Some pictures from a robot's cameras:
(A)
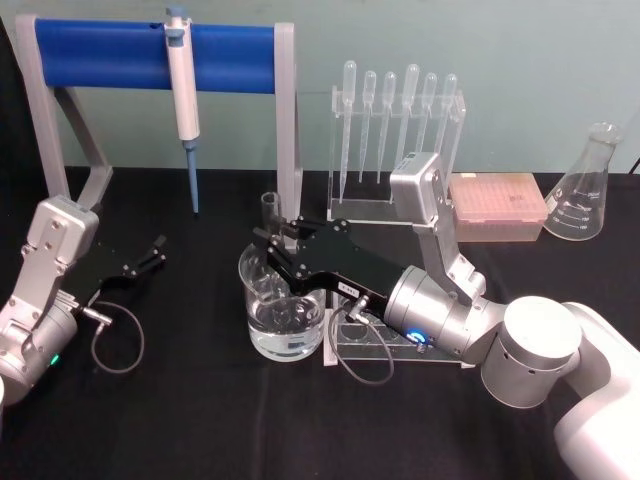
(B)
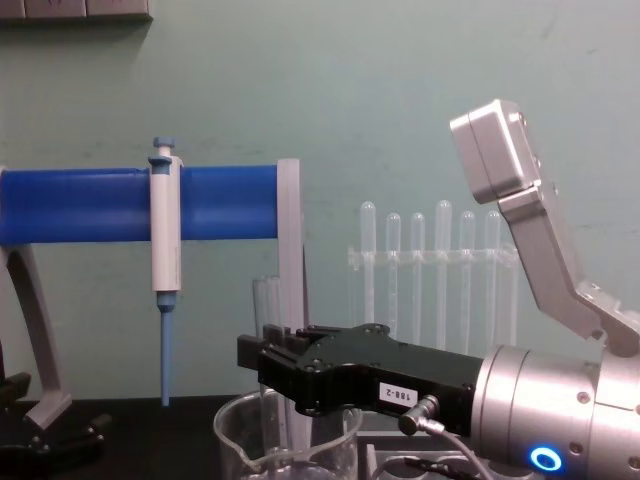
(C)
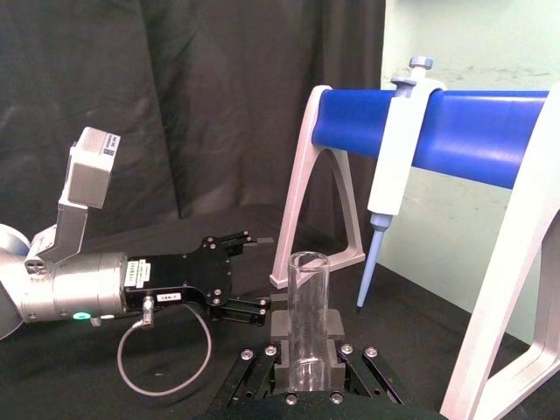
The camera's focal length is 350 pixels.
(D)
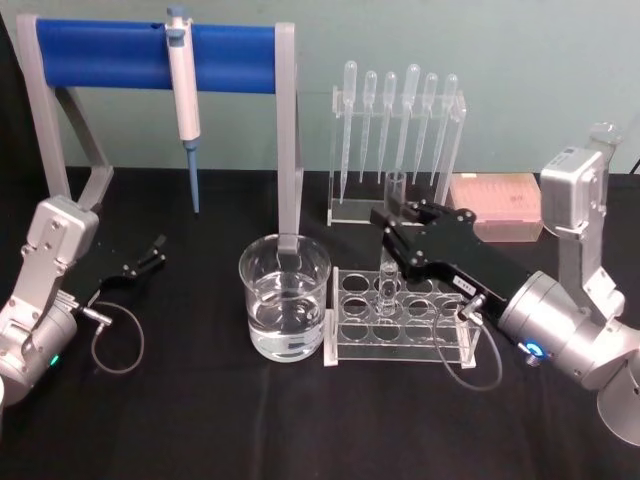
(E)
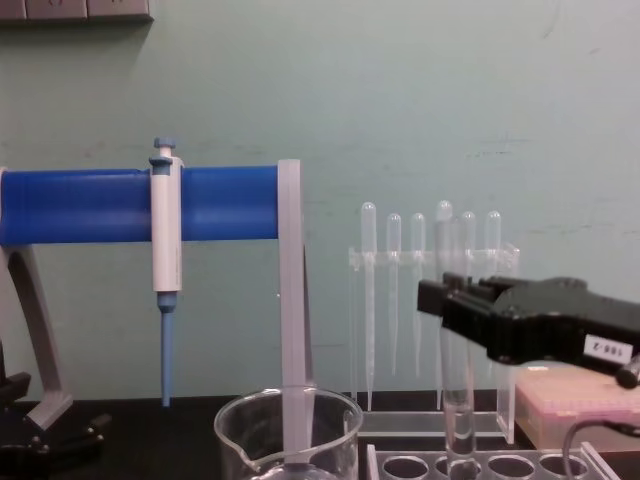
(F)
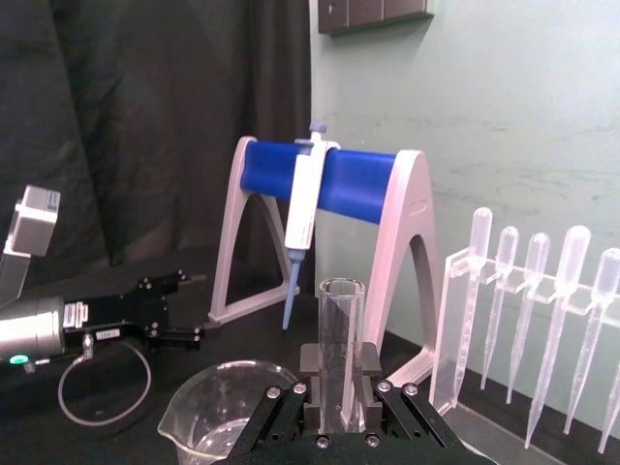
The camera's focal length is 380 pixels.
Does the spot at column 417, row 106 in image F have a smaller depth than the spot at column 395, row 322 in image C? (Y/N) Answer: N
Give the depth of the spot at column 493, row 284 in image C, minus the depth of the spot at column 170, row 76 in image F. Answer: -53.1 centimeters
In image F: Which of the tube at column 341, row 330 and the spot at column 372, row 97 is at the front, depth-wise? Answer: the tube at column 341, row 330
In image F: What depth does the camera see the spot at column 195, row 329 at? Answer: 40.1 centimeters
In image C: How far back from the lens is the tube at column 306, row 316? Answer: 13.6 centimeters
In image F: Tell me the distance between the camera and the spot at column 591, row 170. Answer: 58.3 centimeters
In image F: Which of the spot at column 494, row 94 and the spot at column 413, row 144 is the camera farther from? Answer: the spot at column 413, row 144
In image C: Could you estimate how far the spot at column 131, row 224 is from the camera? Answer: 72.3 centimeters
